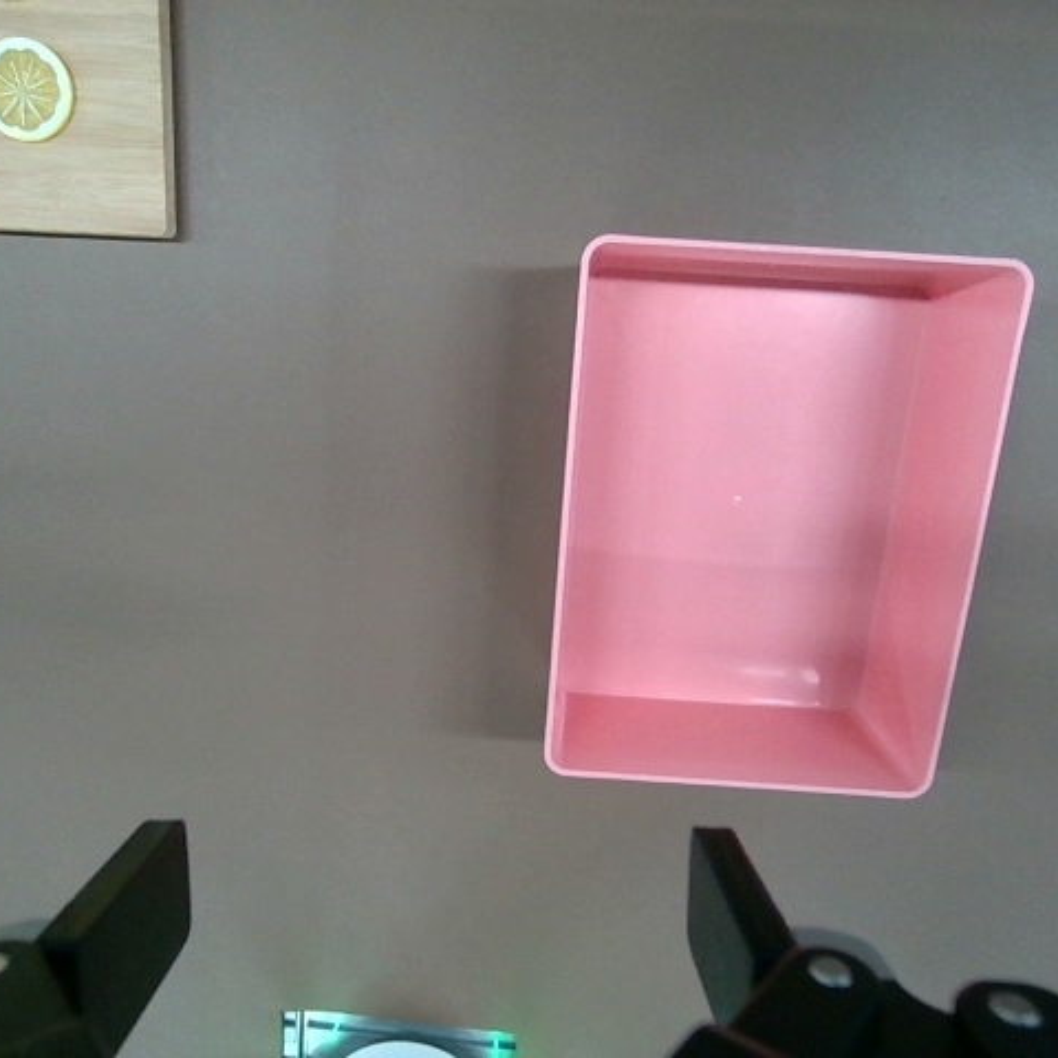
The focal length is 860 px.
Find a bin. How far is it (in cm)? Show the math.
Pixel: (743, 739)
Opposite edges: (562, 501), (984, 532)
Size in pixels = sqrt((984 - 562)^2 + (532 - 501)^2) = 423 px
True size: about 25.7 cm
Distance from the camera = focal length * true size / size in pixels = 860 * 25.7 / 423 = 52.3 cm
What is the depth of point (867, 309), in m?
0.55
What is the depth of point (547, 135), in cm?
53.0
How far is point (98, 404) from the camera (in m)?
0.58
